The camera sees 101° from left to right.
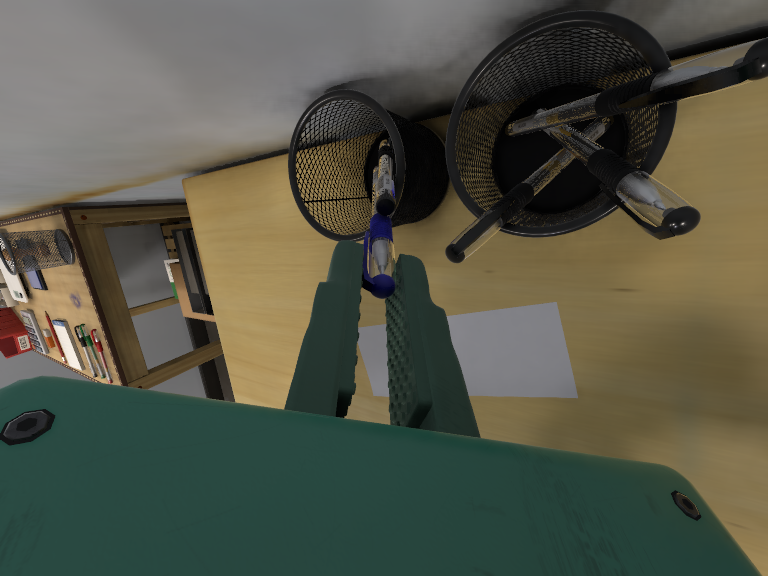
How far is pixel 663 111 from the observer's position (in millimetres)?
118

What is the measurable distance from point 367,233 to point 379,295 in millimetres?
41

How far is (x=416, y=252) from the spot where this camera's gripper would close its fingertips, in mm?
150

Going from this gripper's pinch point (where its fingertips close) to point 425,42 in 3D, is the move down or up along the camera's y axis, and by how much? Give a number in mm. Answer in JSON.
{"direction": "up", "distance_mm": 99}

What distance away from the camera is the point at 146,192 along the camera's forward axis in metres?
0.64

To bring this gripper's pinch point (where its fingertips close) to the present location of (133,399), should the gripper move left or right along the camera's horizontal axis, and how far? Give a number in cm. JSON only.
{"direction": "left", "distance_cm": 2.9}

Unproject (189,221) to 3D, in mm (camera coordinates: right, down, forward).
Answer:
(-1102, -377, 1784)

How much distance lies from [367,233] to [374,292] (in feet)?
0.13

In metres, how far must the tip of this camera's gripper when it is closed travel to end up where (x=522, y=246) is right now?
0.15

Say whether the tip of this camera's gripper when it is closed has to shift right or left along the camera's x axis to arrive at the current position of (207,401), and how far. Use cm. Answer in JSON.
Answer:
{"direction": "left", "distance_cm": 2.1}

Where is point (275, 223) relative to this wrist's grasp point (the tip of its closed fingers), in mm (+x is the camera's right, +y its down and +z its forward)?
(-125, -60, 228)

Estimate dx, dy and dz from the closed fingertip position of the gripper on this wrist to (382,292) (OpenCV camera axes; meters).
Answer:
(0.004, 0.018, -0.036)

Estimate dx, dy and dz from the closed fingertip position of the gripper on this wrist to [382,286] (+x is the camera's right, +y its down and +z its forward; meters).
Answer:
(0.004, 0.016, -0.037)

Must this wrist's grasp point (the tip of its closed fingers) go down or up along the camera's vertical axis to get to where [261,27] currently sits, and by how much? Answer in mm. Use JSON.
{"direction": "up", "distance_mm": 86}

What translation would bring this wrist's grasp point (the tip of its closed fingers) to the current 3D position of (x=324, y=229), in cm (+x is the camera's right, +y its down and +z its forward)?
(-3.7, -2.4, 7.1)

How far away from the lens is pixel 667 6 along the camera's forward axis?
13.7 centimetres

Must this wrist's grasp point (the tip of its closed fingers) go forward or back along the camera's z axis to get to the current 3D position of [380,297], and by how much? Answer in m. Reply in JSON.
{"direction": "back", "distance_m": 0.034}

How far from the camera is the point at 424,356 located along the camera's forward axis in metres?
0.08

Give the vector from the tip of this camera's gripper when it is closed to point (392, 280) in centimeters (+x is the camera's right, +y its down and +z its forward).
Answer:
(0.7, 1.4, -3.6)
